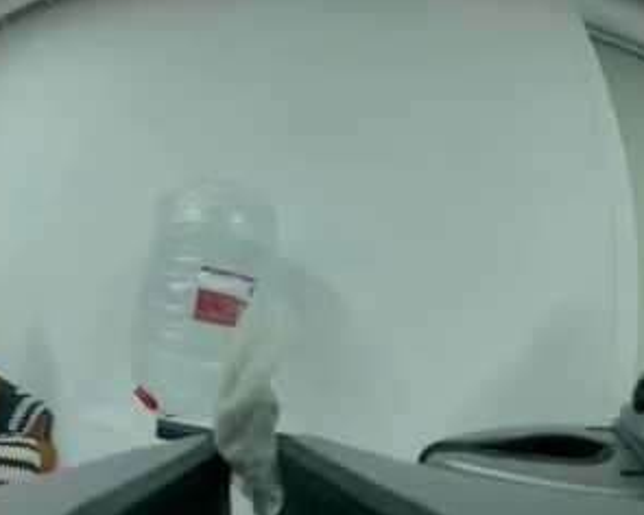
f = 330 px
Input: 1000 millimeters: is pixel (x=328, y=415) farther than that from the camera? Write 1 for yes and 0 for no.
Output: 0
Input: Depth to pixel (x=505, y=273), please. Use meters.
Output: 0.835
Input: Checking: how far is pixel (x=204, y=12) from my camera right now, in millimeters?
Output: 1151
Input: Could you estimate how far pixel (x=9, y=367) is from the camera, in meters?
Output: 0.815
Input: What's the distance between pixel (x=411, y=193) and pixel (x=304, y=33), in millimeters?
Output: 711
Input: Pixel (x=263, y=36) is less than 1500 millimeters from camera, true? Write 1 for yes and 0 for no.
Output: 1
